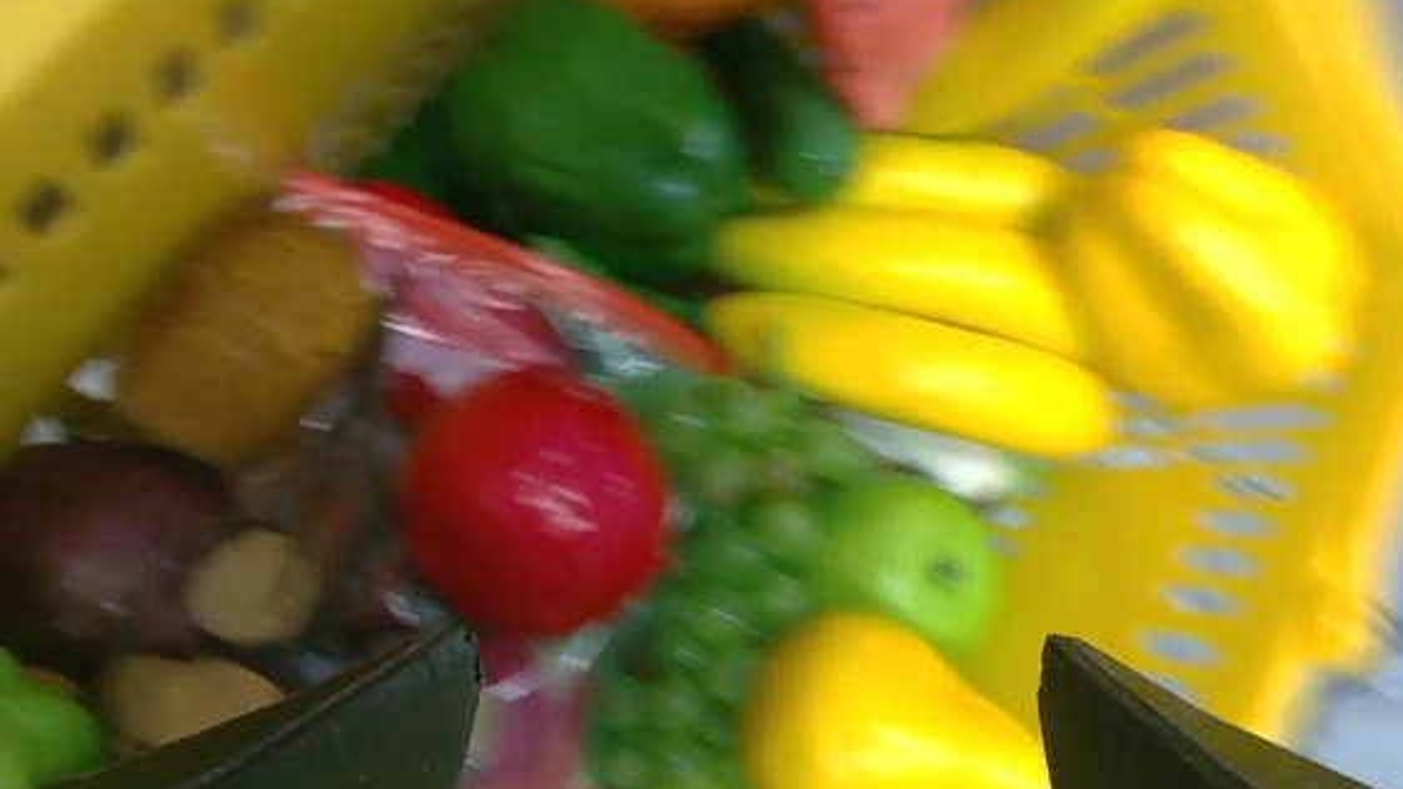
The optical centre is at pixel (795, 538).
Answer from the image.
position of the red apple wrt camera, x right, y down, z forward, units centimeters?
Answer: -6.5, -1.1, 24.6
Write the position of the yellow pear relative to the camera as x, y, z, in centimeters, using the axes x right, y down, z forward.
Answer: 2.2, 5.6, 26.3
so where's the green pepper relative to the camera? x, y, z please, in centimeters, axes x right, y down, z forward.
Answer: -6.1, -12.3, 28.7
